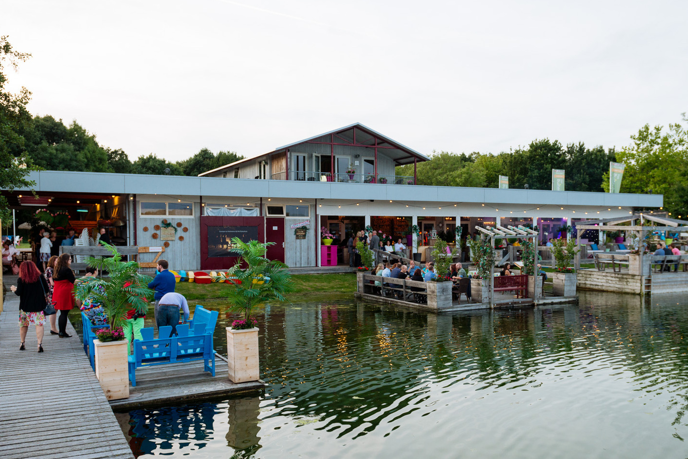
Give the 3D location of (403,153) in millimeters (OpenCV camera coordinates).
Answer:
(3423, -4349, 33301)

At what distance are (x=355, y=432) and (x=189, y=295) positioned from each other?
1361 cm

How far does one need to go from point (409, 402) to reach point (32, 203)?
66.2 feet

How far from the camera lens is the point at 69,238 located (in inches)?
973

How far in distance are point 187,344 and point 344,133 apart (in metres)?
22.9

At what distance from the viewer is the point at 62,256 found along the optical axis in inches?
436

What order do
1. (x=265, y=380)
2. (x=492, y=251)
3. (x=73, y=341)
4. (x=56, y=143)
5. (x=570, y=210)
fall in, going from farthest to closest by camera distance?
1. (x=56, y=143)
2. (x=570, y=210)
3. (x=492, y=251)
4. (x=73, y=341)
5. (x=265, y=380)

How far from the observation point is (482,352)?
1163cm

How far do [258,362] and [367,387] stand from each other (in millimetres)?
1791

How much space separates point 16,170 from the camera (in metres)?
18.9

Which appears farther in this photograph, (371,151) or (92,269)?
(371,151)

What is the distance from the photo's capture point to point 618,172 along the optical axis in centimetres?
3503

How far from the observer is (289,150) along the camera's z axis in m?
30.8

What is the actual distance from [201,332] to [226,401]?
1966 millimetres

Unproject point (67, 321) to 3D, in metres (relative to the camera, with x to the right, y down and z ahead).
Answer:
(-5.81, 1.96, 12.73)

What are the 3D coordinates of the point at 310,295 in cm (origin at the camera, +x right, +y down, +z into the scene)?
(-119, 237, 2090)

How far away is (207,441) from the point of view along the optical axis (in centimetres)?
707

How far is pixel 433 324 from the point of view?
14938 millimetres

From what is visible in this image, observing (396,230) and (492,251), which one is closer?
(492,251)

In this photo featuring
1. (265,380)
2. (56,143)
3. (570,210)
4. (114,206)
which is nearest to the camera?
(265,380)

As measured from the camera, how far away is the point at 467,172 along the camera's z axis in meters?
72.8

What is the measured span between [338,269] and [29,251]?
13.8m
